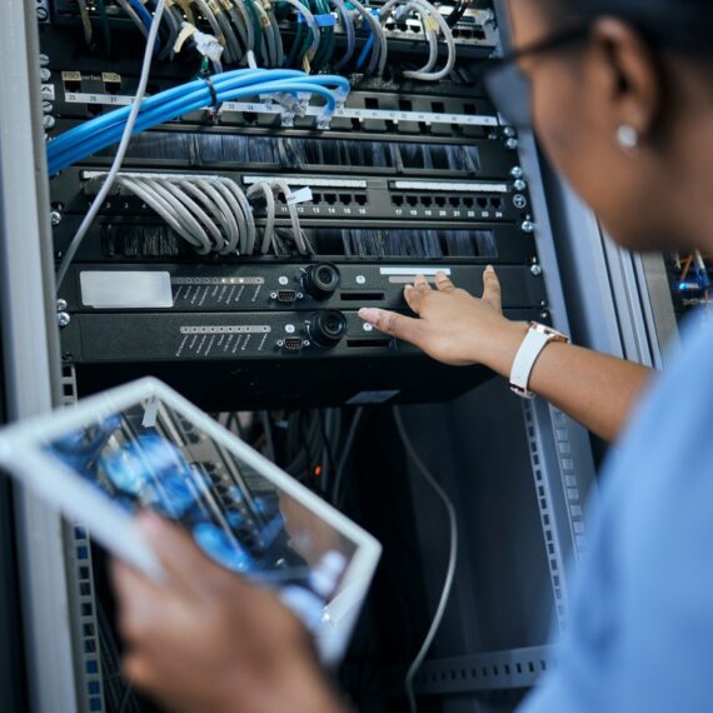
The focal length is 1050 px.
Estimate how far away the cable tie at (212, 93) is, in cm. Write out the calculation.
Edge pixels: (209, 76), (216, 110)
Actual size ~ 4.4 cm
Size in pixels = sqrt((216 - 209)**2 + (110 - 76)**2) = 35 px
Distance = focal length * actual size / size in pixels = 1050 * 4.4 / 35 = 132.0 cm
